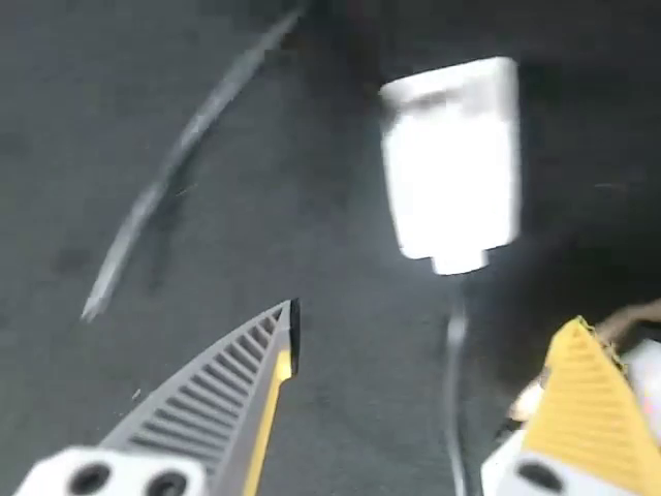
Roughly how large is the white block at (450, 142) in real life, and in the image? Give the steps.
True size ~ 6.3 cm
Edges: (449, 67), (453, 274)
Size in the image = sqrt((453 - 449)**2 + (274 - 67)**2) = 207 px
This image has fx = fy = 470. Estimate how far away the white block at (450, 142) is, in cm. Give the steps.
Distance = focal length * true size / size in the image = 470 * 6.3 / 207 = 14.3 cm
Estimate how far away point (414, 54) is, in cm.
13.5
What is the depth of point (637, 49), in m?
0.12
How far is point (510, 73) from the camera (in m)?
0.13
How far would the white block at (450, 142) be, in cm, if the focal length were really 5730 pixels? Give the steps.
Distance = focal length * true size / size in the image = 5730 * 6.3 / 207 = 174.4 cm
